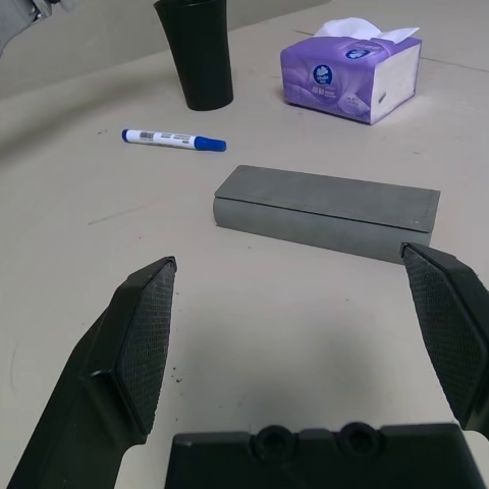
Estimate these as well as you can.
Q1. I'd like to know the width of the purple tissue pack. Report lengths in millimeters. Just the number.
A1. 81

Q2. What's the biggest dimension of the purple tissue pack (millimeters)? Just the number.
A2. 144

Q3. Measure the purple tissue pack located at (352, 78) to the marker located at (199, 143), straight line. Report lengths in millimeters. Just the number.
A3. 165

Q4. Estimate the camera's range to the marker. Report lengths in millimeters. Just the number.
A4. 408

